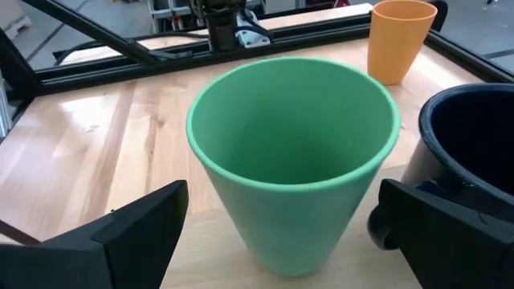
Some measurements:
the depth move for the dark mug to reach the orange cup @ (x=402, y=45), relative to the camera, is farther
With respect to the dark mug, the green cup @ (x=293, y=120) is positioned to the left in the frame.
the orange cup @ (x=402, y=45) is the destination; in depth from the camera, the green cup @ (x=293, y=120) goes farther
